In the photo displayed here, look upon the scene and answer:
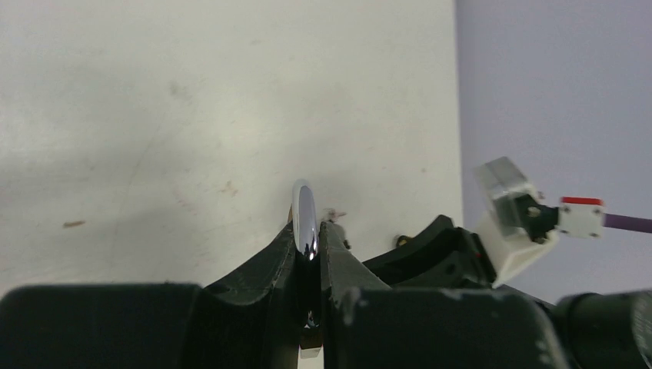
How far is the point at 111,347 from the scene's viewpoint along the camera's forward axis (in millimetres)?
30

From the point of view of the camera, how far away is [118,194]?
249 millimetres

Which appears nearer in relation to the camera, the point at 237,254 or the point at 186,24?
the point at 186,24

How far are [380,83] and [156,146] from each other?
1.128ft

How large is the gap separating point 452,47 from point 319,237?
2.304 feet

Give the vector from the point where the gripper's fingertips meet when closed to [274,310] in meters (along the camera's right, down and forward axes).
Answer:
(-0.004, 0.006, -0.089)

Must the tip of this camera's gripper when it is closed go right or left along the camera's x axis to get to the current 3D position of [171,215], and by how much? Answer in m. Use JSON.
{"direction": "left", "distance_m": 0.123}

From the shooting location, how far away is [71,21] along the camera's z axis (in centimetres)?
22.4

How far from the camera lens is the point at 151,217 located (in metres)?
0.266

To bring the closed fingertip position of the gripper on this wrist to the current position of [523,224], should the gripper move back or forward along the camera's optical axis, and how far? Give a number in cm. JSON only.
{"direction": "forward", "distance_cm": 4.3}

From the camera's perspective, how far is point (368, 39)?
472mm

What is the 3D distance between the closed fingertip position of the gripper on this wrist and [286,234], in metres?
0.029

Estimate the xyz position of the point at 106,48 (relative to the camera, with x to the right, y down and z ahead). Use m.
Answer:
(-0.158, -0.102, 0.239)

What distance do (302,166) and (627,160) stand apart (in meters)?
0.614

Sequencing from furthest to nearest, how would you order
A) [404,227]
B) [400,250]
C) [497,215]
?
[404,227] > [400,250] > [497,215]

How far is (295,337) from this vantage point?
3.75 inches

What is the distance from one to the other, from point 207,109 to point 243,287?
25.8 centimetres

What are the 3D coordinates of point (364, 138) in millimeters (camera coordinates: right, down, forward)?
(58, -71, 474)

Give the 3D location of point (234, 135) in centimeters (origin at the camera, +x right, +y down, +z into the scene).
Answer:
(-8.6, -5.1, 32.0)

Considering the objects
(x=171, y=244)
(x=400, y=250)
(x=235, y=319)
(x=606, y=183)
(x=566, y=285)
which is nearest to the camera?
(x=235, y=319)

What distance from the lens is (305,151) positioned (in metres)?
0.389

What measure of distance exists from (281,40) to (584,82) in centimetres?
59.7

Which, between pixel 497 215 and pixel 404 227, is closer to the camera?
pixel 497 215

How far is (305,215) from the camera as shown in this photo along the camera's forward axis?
0.125m

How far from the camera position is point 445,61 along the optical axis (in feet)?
2.184

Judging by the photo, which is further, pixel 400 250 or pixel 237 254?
pixel 237 254

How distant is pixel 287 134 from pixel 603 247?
670 millimetres
